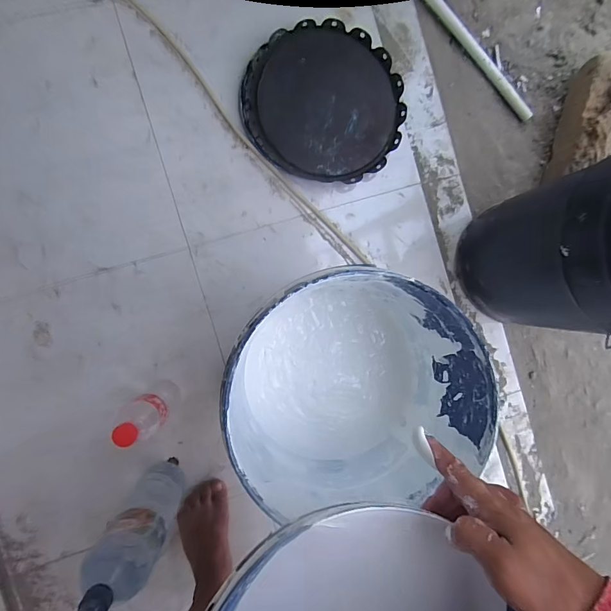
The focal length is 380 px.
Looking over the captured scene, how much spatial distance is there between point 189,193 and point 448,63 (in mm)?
608

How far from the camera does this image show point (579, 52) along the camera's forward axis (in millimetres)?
845

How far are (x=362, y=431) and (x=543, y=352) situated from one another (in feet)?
1.649

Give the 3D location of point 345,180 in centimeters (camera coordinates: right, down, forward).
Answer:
(7.9, -24.8, 74.6)

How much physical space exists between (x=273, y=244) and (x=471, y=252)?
1.307ft

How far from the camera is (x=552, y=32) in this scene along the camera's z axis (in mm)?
834

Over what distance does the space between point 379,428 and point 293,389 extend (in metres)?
0.149

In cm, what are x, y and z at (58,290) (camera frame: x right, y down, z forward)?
(-46.6, -2.8, 71.4)

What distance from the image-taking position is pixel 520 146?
32.47 inches

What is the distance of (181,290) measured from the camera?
73.4 cm

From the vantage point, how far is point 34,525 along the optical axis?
2.275 feet

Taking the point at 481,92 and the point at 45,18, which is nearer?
the point at 45,18

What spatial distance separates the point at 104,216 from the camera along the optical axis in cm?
71.6

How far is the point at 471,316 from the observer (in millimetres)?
816

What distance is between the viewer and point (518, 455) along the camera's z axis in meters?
0.827

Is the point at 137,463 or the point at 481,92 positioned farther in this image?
the point at 481,92

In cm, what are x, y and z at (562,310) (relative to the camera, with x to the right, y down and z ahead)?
(40.1, 0.9, 58.9)

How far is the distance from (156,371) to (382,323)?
0.432 m

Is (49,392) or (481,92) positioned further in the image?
(481,92)

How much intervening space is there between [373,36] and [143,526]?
939 mm

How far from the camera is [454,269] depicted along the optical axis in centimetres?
80.5
